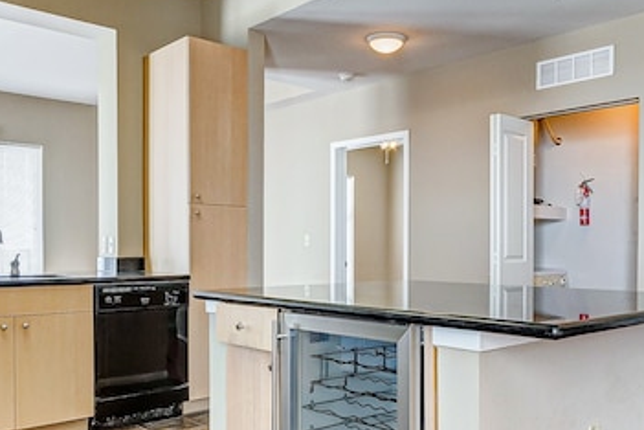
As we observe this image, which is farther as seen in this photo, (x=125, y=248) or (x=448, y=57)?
(x=448, y=57)

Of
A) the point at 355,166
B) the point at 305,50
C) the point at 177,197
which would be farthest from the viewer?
the point at 355,166

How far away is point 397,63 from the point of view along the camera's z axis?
16.9 feet

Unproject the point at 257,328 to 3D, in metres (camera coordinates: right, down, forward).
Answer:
(-0.22, 0.40, 2.19)

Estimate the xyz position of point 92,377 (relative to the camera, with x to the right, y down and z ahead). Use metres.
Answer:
(-1.30, 0.93, 3.53)

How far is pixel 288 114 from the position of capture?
271 inches

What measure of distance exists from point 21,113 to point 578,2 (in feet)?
17.9

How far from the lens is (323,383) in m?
2.14

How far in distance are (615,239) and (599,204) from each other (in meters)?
0.30

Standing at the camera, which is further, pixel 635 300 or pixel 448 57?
pixel 448 57

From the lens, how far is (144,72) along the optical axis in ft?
14.1

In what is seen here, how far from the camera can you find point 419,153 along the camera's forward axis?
17.8 feet

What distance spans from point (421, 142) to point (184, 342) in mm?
2700

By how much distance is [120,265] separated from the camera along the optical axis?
13.5ft

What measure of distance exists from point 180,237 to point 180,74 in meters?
1.02

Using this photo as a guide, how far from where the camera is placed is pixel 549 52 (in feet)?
14.7

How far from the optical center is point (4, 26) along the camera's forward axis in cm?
469

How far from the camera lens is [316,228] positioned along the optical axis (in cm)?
654

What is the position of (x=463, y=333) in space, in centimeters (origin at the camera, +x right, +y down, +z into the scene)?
(36, 30, 156)

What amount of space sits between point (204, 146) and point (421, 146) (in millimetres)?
2155

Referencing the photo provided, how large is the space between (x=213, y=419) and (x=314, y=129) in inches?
176

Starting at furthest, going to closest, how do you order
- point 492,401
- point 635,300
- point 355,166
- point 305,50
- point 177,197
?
point 355,166 → point 305,50 → point 177,197 → point 635,300 → point 492,401

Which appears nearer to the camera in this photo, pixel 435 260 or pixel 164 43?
pixel 164 43
